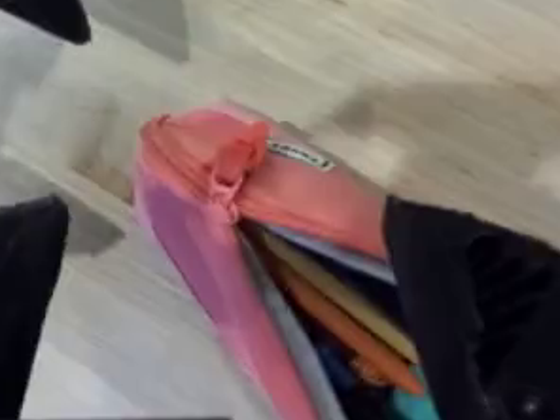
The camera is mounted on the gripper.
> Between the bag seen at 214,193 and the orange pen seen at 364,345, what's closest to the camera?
bag
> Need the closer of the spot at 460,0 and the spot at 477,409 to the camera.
spot at 477,409
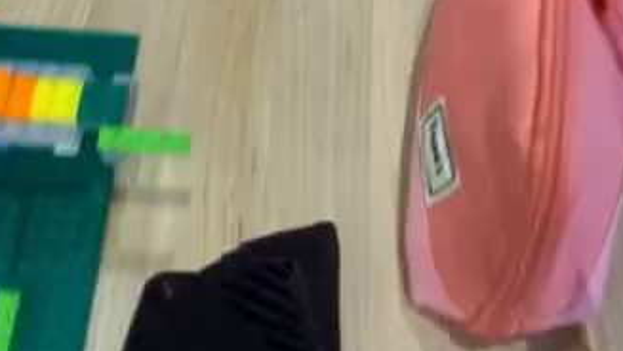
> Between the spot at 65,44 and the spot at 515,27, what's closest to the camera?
spot at 515,27
